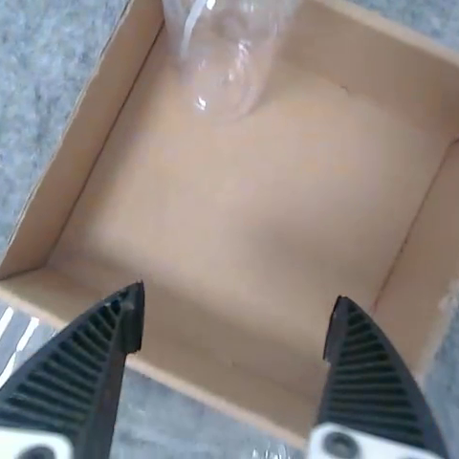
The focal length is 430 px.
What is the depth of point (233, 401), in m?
0.169
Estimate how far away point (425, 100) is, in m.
0.205
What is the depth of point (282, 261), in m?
0.214
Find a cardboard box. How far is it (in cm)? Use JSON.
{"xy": [344, 190], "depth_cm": 21.4}
